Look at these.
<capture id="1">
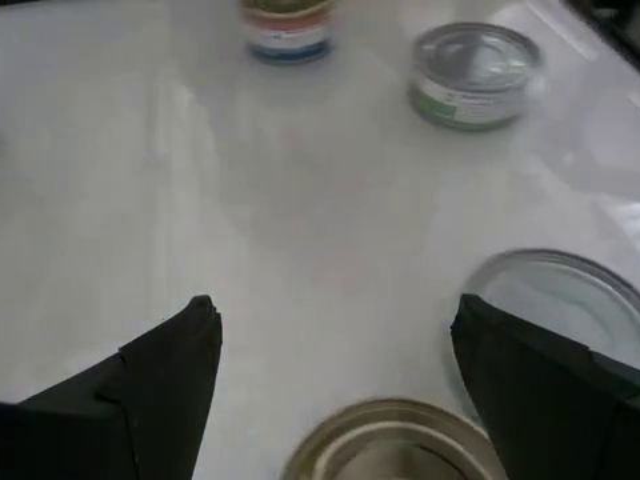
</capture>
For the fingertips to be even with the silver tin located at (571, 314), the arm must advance 6.6 cm.
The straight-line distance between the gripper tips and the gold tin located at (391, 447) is 6.9 cm.
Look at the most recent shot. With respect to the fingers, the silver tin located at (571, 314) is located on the right.
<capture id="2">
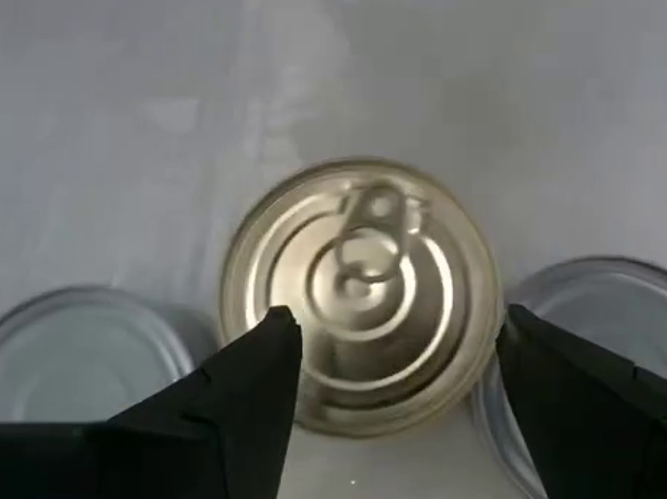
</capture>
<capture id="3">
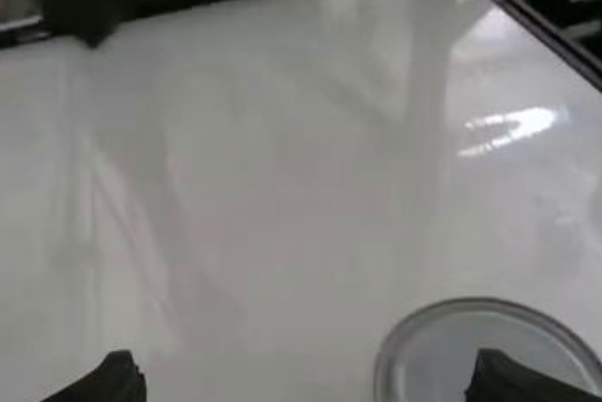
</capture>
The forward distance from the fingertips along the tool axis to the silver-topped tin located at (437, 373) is 9.5 cm.
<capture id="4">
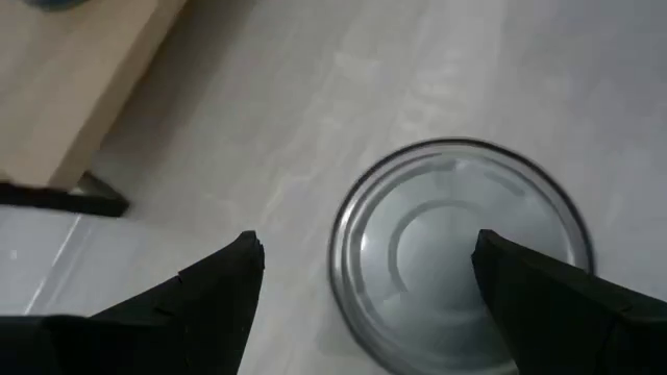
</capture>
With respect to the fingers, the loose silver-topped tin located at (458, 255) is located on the right.
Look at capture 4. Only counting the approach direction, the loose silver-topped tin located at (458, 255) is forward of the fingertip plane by 1.0 cm.
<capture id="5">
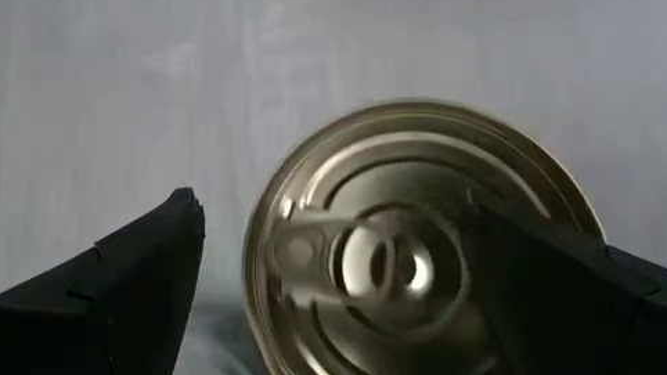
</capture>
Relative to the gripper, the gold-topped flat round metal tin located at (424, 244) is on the right.
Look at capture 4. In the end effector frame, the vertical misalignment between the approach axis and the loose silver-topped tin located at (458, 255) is 0.8 cm down.
